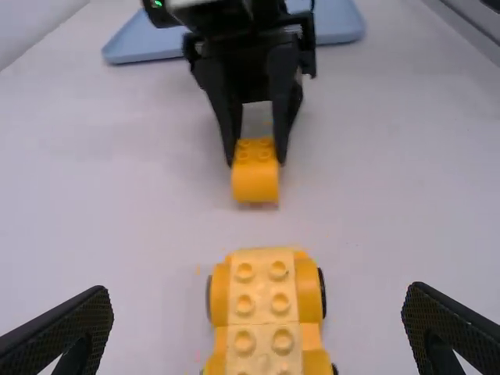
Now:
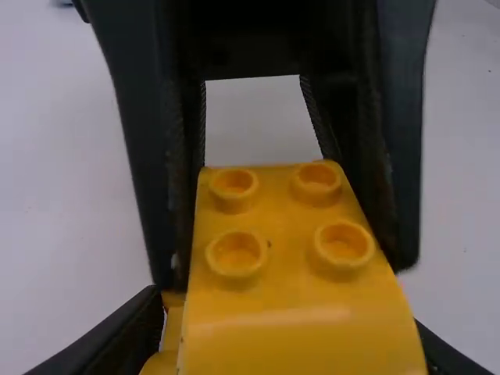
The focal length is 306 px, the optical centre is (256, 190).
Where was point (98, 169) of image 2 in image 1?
[159, 222]
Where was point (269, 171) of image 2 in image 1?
moved
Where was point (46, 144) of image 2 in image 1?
[119, 201]
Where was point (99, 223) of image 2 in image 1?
[164, 264]
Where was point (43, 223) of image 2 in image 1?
[126, 264]
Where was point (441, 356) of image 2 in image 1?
on the gripper
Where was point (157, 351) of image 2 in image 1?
on the gripper
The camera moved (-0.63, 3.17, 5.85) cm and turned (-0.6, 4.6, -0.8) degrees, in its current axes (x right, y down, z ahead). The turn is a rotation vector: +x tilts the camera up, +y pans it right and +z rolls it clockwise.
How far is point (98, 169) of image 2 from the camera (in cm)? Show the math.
Match in image 1: (159, 222)
Lens distortion: small
Without the rotation = (159, 222) rotated by (0.6, -4.6, 0.8) degrees = (131, 218)
Shift in y = 218 - 169 = 49 px
Pixels from centre = 218 - 190 = 28 px
Depth = (focal length · move down - pixels from centre · move ahead) / shift = (306 · 3.17 - 28 · 5.85) / 49 = (970.02 - 163.8) / 49 = 806.22 / 49 = 16.5 cm
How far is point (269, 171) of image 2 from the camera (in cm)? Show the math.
Match in image 1: it moved, so can't triangulate
Depth ≈ 6.7 cm
